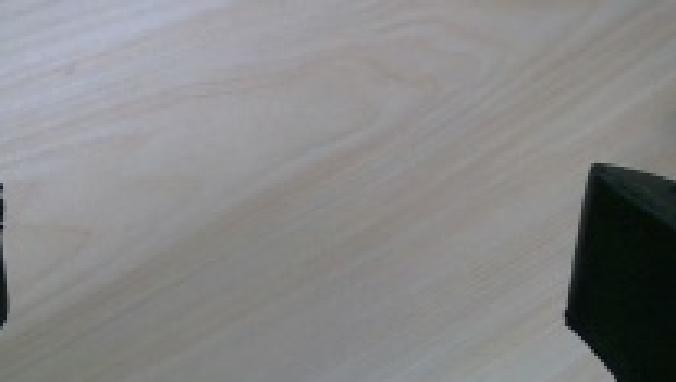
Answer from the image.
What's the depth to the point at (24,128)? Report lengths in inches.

Somewhere near 8.3 inches.

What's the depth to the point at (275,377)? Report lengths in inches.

Somewhere near 9.8 inches.

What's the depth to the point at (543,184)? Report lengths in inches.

Somewhere near 12.0 inches.

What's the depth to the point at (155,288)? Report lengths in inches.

Somewhere near 9.0 inches.

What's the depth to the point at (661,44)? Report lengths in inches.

Somewhere near 13.4 inches.

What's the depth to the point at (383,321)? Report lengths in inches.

Somewhere near 10.6 inches.

